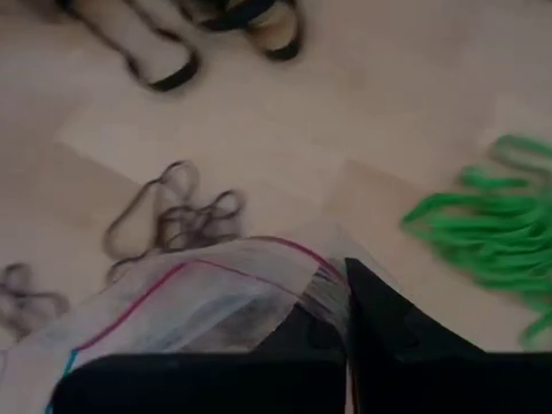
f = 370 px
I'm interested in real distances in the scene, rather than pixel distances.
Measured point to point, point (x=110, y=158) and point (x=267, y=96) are 134 millimeters apart.
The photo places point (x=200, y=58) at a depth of 300 millimeters.
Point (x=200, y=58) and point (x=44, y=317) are 235 millimeters apart.
